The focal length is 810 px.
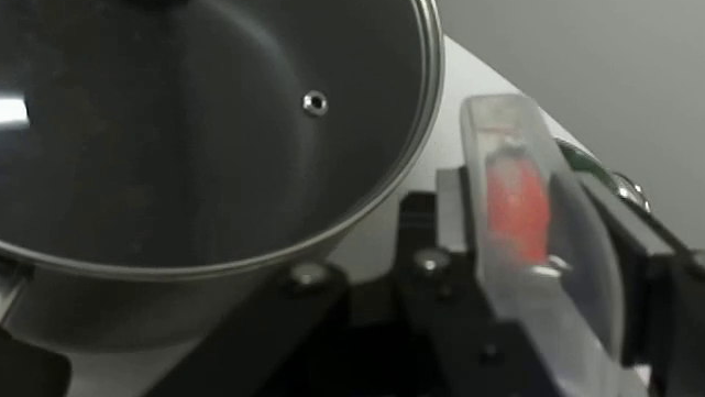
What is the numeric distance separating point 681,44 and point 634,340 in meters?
0.698

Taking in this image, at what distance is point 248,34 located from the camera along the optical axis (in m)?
0.286

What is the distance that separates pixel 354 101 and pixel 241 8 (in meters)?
0.054

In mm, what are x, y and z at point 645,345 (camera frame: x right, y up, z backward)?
(50, -25, -140)

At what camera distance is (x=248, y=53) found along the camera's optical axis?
28.4 centimetres

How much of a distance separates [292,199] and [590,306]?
0.460 ft

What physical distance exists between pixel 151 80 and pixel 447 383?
0.195 m

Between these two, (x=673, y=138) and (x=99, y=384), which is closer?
(x=99, y=384)

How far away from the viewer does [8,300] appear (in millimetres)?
236

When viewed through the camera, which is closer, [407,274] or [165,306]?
[407,274]

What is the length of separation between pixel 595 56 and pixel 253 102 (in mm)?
665

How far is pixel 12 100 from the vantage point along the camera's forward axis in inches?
9.72

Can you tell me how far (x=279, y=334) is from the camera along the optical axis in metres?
0.110

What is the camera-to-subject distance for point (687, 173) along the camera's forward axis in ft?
2.545

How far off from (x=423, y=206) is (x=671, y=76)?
70.1 centimetres

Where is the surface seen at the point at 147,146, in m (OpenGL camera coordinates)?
(-0.065, 0.017, -0.258)

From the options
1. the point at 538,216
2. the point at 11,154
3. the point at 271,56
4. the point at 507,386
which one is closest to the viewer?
the point at 507,386

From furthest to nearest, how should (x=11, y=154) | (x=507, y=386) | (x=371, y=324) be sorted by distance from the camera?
(x=11, y=154) → (x=371, y=324) → (x=507, y=386)

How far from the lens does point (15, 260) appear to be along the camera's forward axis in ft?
0.761

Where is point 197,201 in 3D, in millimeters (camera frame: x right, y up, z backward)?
(-49, -1, -257)

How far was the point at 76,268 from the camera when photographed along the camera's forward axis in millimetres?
234

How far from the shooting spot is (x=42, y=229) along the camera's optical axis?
23.6 cm

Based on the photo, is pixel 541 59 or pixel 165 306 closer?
pixel 165 306
